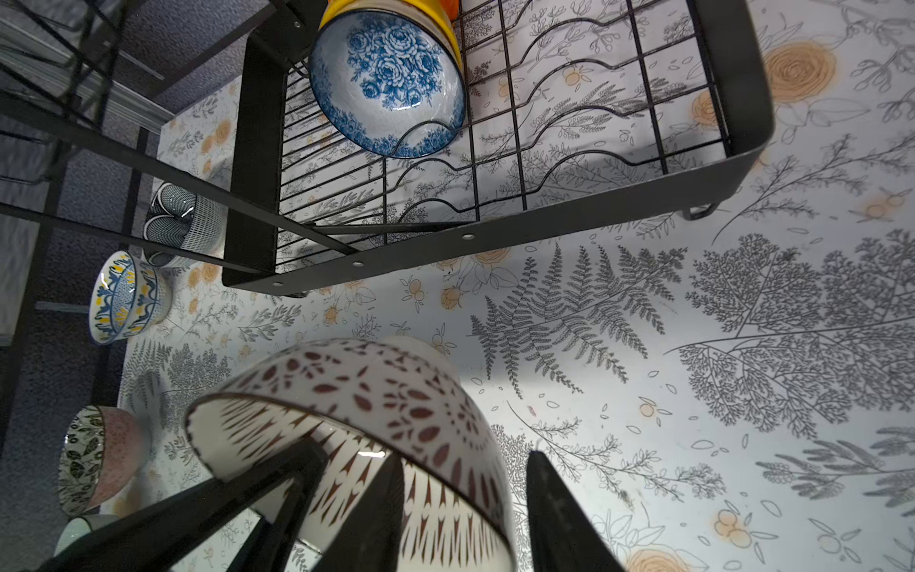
Relative to my fingers, the blue-flowered bowl near x=386, y=74 is on my left.
For the fingertips to be even with the blue-flowered bowl near x=386, y=74, the arm must advance 26.8 cm.
Counting only the direction the gripper points, the part-loaded dish rack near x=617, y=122 is ahead of the jaw tips by 20.6 cm.
The left/right displacement of the part-loaded dish rack relative to the tool tip is 11.5 cm to the right.
In the camera picture, the jaws need to travel toward the blue-flowered bowl near x=386, y=74 by going up.
